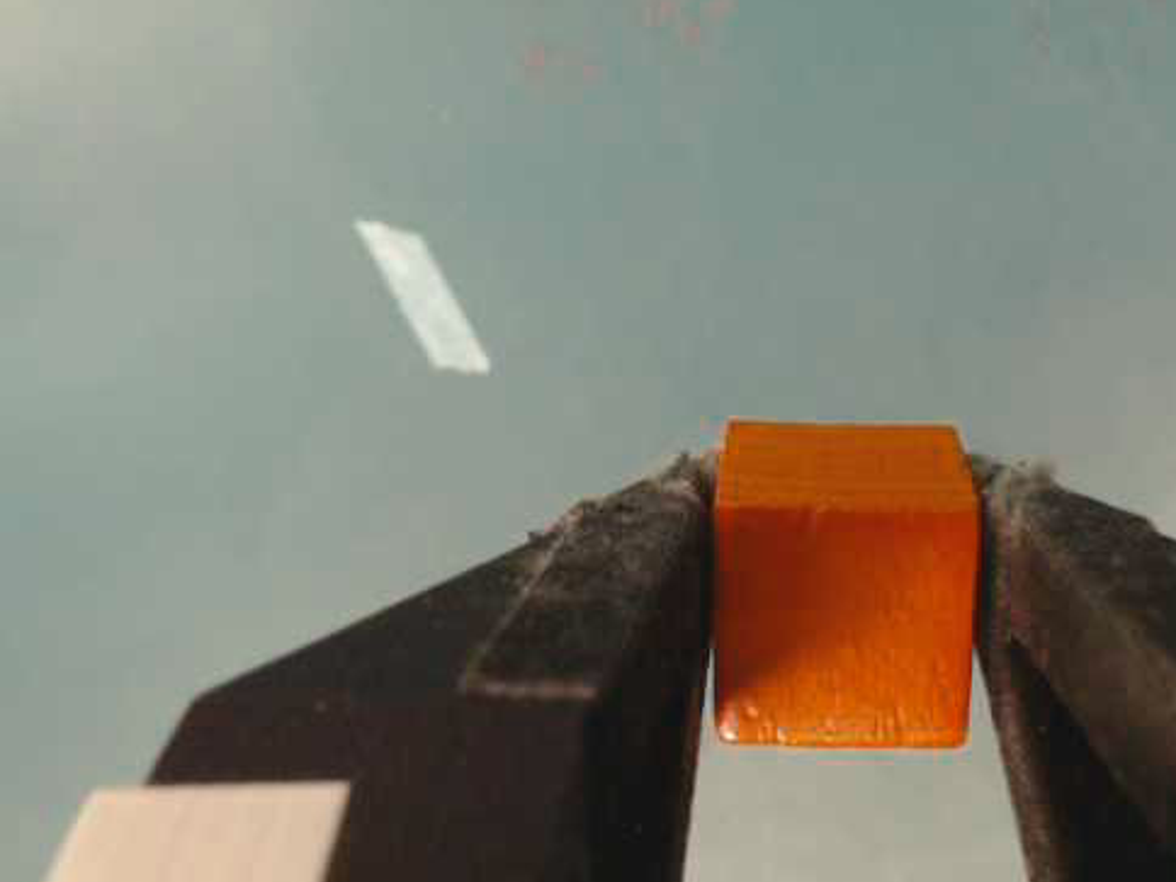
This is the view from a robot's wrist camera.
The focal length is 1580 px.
the orange block at (844,608) span across	21 mm
viewer distance to the orange block at (844,608)	128 mm
